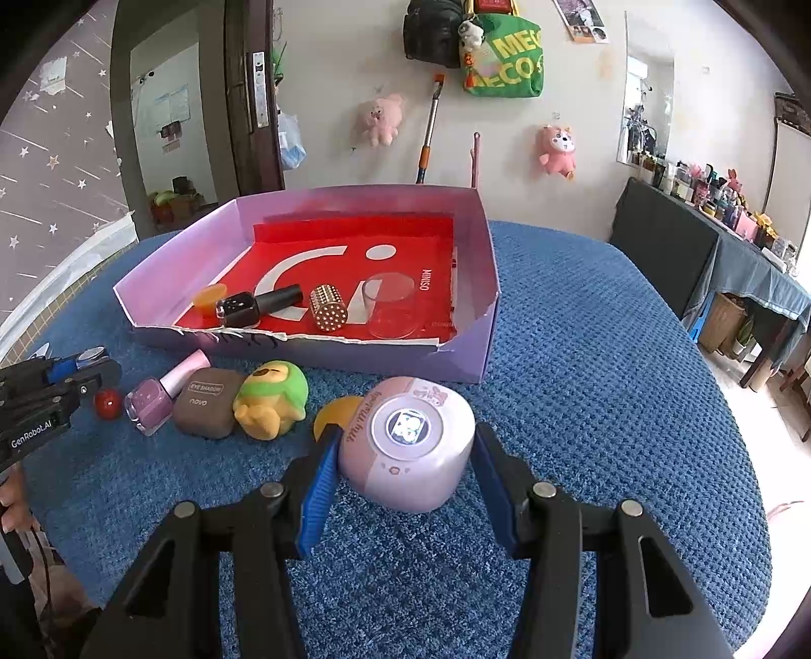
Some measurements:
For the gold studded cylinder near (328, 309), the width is 2.5 centimetres.
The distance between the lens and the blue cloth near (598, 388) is 18.9 centimetres.
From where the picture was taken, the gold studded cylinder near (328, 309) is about 22.4 centimetres away.
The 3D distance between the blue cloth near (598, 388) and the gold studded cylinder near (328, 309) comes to 20.5 centimetres.
